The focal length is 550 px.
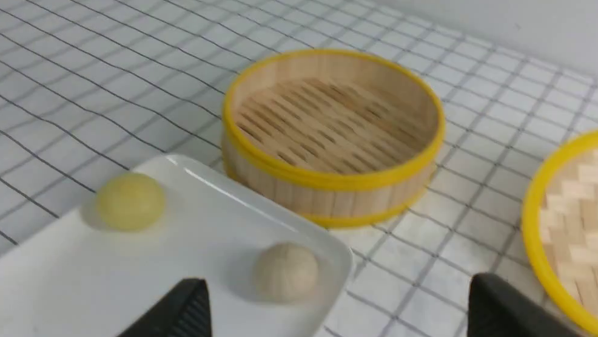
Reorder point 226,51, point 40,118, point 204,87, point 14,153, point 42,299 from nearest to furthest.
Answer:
point 42,299, point 14,153, point 40,118, point 204,87, point 226,51

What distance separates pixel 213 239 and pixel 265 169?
7.8 cm

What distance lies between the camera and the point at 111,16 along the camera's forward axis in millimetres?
797

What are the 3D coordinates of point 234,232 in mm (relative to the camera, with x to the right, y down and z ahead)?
(-58, 57, 494)

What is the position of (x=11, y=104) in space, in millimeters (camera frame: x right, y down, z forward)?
(-320, -72, 628)

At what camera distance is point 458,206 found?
21.40 inches

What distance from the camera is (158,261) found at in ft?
1.537

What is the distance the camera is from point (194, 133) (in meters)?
0.608

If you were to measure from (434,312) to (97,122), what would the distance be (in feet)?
1.336

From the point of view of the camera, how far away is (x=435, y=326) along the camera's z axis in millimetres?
437

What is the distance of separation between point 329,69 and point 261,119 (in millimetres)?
113

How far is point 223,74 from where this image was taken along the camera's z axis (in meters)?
0.700

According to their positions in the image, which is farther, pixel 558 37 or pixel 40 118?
pixel 558 37

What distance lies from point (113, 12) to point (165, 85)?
0.211 metres

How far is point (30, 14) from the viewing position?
0.789 meters

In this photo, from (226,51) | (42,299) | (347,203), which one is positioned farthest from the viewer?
(226,51)

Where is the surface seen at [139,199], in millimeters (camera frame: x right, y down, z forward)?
(-136, 26, 474)

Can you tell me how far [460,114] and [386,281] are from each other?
28.1cm

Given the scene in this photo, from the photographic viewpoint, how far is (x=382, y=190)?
1.596 ft

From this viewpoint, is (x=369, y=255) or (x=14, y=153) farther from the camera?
(x=14, y=153)

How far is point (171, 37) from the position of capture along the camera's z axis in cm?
76.4

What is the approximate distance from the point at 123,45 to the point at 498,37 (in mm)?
527

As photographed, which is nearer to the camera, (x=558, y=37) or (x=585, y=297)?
(x=585, y=297)
